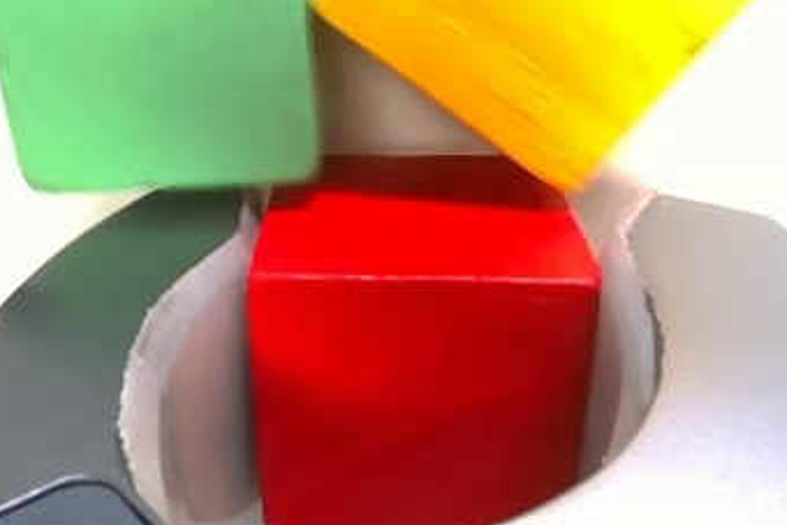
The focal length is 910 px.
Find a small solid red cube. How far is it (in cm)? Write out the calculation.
Position in the image: (420, 287)
Opposite edges: (251, 349), (591, 349)
Apparent size = 591 - 251 = 340 px
Actual size ~ 3.9 cm
Depth = focal length * actual size / apparent size = 910 * 3.9 / 340 = 10.4 cm
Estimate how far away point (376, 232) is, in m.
0.111
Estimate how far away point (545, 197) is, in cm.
12.1
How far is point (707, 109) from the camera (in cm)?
14.4
